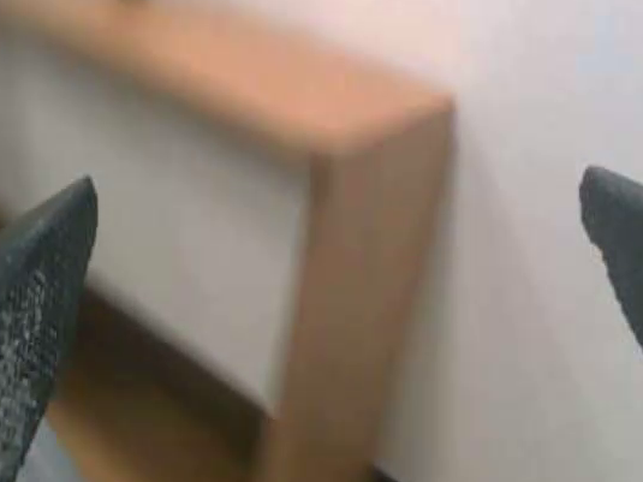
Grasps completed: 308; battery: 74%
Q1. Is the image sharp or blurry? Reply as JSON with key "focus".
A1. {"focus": "blurry"}

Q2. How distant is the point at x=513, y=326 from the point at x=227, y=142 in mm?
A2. ~418 mm

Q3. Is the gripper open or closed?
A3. The gripper is open, with its fingers wide apart.

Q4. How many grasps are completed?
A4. 308 grasps

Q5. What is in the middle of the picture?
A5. It is the corner of a piece of brown, wood-coloured furniture with a pale panel.

